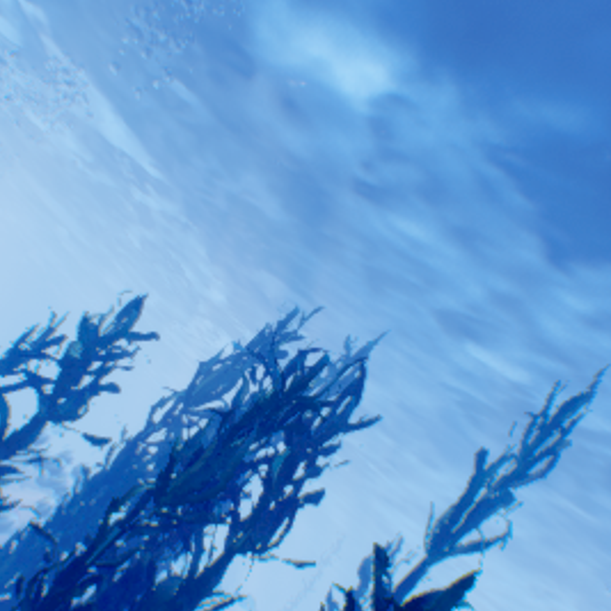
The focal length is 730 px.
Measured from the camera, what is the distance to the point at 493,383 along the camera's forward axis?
1929 cm

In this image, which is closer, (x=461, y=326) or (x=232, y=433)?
(x=232, y=433)

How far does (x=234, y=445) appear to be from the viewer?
5.61 metres

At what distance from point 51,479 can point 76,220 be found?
2716cm

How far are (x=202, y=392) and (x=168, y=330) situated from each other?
39376 millimetres

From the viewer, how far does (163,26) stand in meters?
17.8

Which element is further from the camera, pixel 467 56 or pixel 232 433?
pixel 467 56

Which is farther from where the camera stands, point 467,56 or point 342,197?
point 342,197

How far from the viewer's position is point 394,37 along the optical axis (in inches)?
492

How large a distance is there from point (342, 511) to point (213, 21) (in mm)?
41708

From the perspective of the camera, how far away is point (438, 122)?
523 inches

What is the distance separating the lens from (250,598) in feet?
68.1

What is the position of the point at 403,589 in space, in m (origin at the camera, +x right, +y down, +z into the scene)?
(1.00, 2.95, 7.45)

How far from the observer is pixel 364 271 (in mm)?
19805

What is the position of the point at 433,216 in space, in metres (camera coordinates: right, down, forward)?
(2.58, -1.77, 15.54)

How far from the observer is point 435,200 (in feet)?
49.4

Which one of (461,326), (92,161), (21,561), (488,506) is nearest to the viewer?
(488,506)

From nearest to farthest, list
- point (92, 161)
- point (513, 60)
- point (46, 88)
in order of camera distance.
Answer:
point (513, 60) → point (46, 88) → point (92, 161)

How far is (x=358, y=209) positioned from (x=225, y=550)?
12536 millimetres

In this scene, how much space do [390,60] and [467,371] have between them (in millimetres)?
9546

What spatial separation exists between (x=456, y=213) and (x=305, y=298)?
10307mm

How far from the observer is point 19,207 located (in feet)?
179

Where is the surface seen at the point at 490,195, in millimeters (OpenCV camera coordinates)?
(3294, -1921, 13734)
